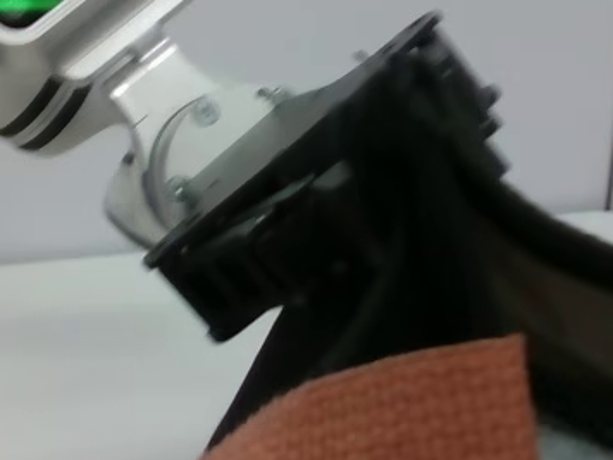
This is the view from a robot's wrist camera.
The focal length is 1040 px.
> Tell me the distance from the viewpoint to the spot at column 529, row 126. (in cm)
90.4 cm
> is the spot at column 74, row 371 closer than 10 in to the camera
no
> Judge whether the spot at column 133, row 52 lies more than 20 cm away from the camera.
yes
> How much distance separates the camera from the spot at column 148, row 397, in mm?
661 mm
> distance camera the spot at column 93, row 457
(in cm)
60.3 cm
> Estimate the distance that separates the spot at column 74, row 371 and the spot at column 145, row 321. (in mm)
77 mm
